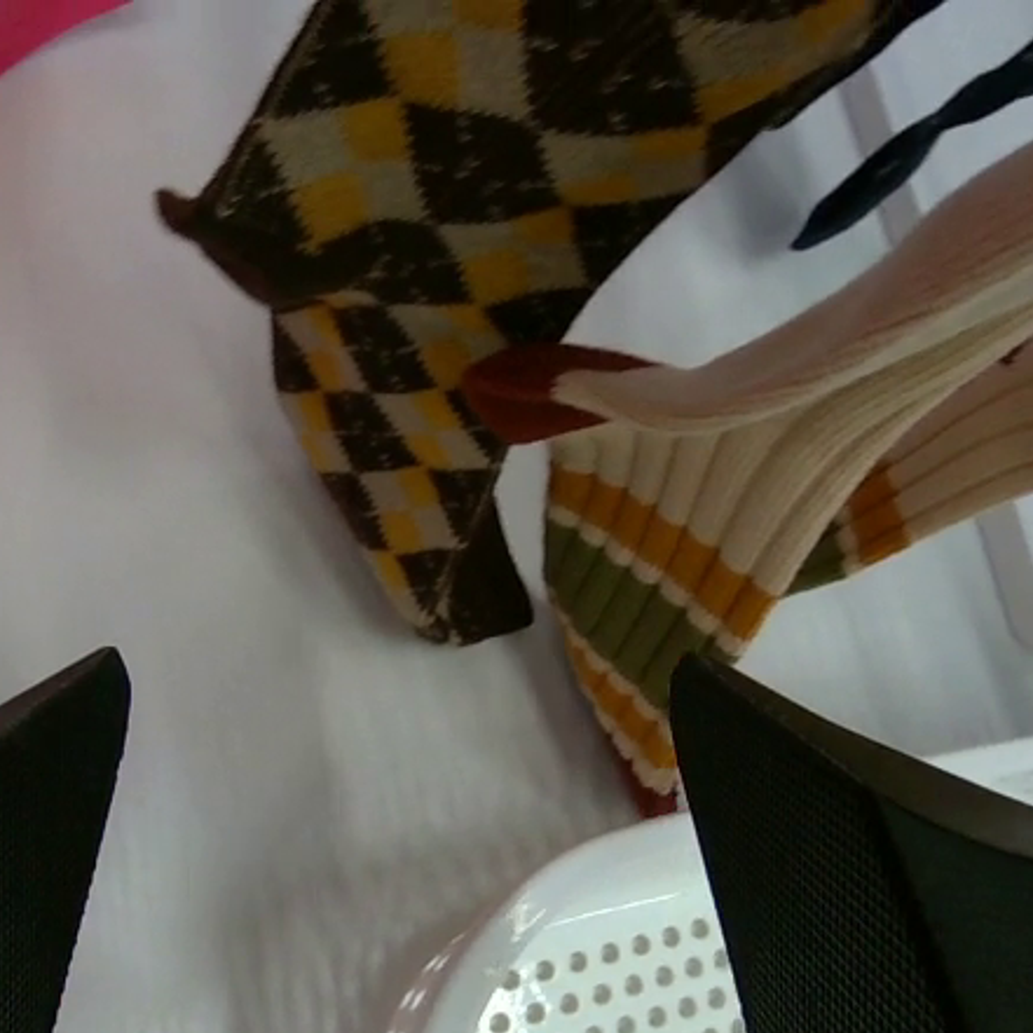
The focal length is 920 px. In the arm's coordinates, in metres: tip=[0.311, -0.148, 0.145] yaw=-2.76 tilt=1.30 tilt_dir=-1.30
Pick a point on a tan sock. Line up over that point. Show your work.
Tan sock: pixel (699, 481)
Spot straight below the gripper: (232, 797)
Gap right in the image ≈ 0.083 m
Gap up in the image ≈ 0.062 m
Image right, in the arm's axes = (cos(yaw), sin(yaw)) = (cos(-2.76), sin(-2.76)) = (-0.928, -0.372)
Image up, in the arm's axes = (-sin(yaw), cos(yaw)) = (0.372, -0.928)
Move = gap right × image right + gap up × image up = 0.083 × (-0.928, -0.372) + 0.062 × (0.372, -0.928) = (-0.054, -0.088) m
Target = tip + move = (0.311, -0.148) + (-0.054, -0.088) = (0.257, -0.236) m
Length of the move = √((-0.054)² + (-0.088)²) = 0.103 m
Lined up to begin with (within 0.02 m)? 0.103 ≥ 0.02, so no
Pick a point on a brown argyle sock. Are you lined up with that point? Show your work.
Brown argyle sock: pixel (448, 165)
Spot straight below the gripper: (232, 797)
Gap right in the image ≈ -0.003 m
Gap up in the image ≈ 0.079 m
Image right, in the arm's axes = (cos(yaw), sin(yaw)) = (cos(-2.76), sin(-2.76)) = (-0.928, -0.372)
Image up, in the arm's axes = (-sin(yaw), cos(yaw)) = (0.372, -0.928)
Move = gap right × image right + gap up × image up = -0.003 × (-0.928, -0.372) + 0.079 × (0.372, -0.928) = (0.032, -0.072) m
Target = tip + move = (0.311, -0.148) + (0.032, -0.072) = (0.343, -0.220) m
Length of the move = √(0.032² + (-0.072)²) = 0.079 m
Lined up (within 0.02 m)? 0.079 ≥ 0.02, so no
